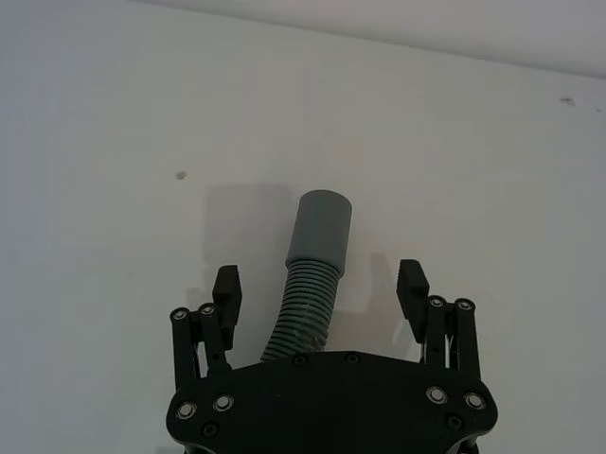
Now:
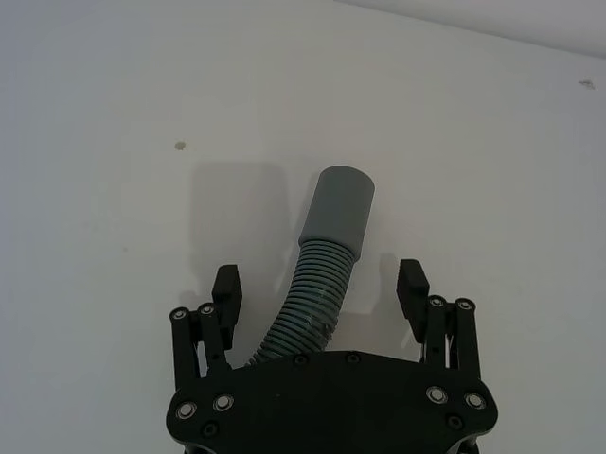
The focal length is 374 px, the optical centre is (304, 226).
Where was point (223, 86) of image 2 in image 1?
[221, 118]
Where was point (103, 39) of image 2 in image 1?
[110, 79]
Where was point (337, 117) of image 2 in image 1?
[327, 143]
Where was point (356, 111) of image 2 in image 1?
[344, 136]
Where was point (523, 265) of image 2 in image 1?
[507, 277]
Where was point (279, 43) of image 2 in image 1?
[272, 76]
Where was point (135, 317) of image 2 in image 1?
[141, 336]
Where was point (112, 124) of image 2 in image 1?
[118, 157]
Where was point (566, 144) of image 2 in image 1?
[547, 160]
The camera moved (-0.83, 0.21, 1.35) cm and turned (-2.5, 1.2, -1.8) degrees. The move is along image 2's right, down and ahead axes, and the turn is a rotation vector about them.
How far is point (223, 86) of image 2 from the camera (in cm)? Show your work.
In image 1: (221, 118)
Lens distortion: small
Corrected for the turn = (221, 118) rotated by (2.5, -1.2, 1.8) degrees = (215, 97)
Disparity in y = 97 - 86 = 11 px
Pixels from centre = 97 - 226 = -129 px
Depth = (focal length * move down - pixels from centre * move ahead) / disparity = (374 * 0.21 - (-129) * 1.35) / 11 = (78.54 - (-174.15)) / 11 = 252.69 / 11 = 23.0 cm
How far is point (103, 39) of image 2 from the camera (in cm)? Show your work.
In image 1: (110, 79)
Lens distortion: small
Corrected for the turn = (110, 79) rotated by (2.5, -1.2, 1.8) degrees = (101, 52)
Disparity in y = 52 - 39 = 13 px
Pixels from centre = 52 - 226 = -174 px
Depth = (focal length * move down - pixels from centre * move ahead) / disparity = (374 * 0.21 - (-174) * 1.35) / 13 = (78.54 - (-234.9)) / 13 = 313.44 / 13 = 24.1 cm
